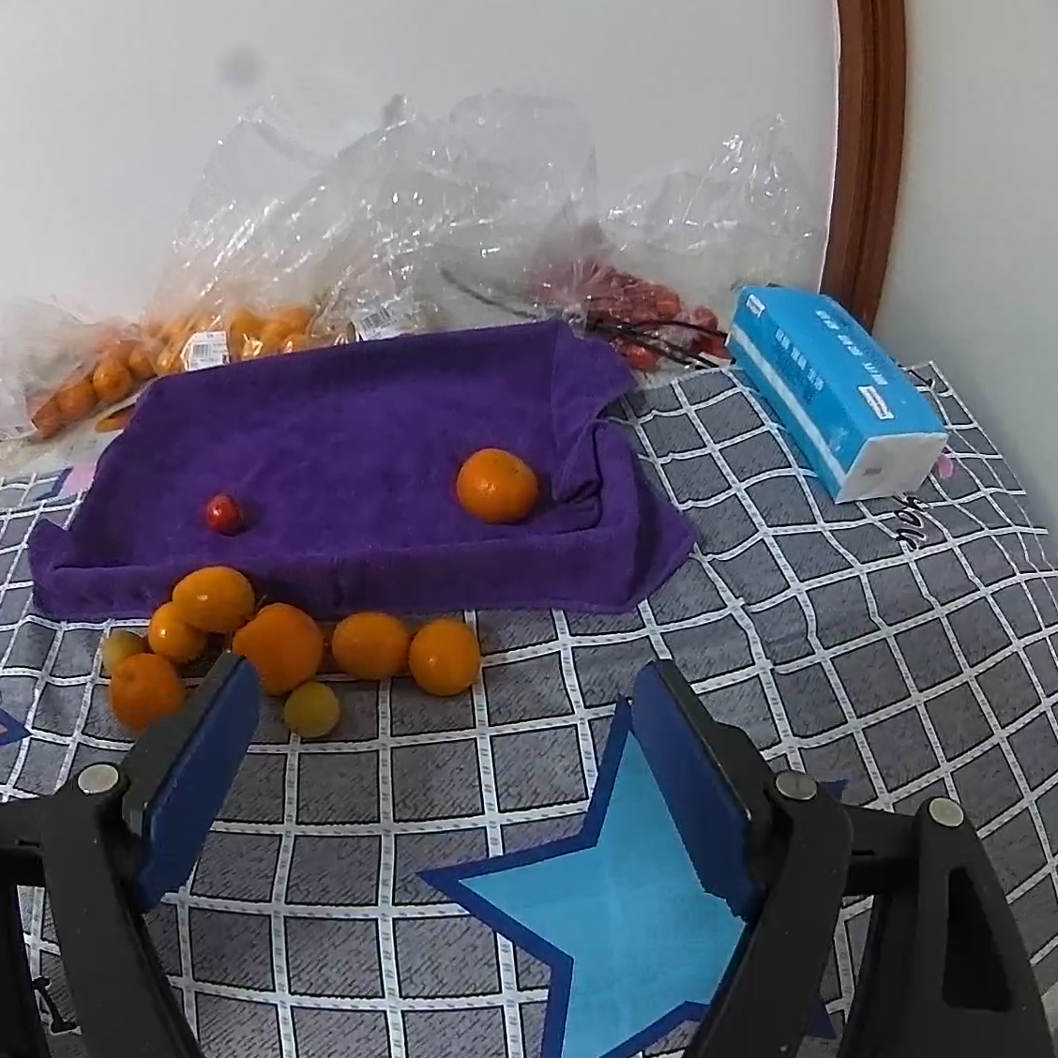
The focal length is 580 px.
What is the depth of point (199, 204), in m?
0.400
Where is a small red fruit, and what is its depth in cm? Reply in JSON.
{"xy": [225, 513], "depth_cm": 32.4}
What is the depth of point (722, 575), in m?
0.268
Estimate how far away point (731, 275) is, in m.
0.434
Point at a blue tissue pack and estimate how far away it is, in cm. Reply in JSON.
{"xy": [838, 391], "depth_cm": 26.8}
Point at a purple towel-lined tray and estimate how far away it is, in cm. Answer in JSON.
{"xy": [340, 400], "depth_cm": 41.8}
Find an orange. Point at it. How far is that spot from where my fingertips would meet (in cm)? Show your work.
Where the fingertips would meet: at (451, 672), depth ≈ 12.9 cm
Orange: at (497, 485), depth ≈ 29.7 cm
Forward = object depth − fingertip depth = 29.7 − 12.9 = 16.8 cm
Right of the fingertips ≈ 2.5 cm
Down from the fingertips ≈ -5.1 cm
Distance = √(forward² + right² + down²) = √(16.8² + 2.5² + (-5.1)²) = 17.7 cm
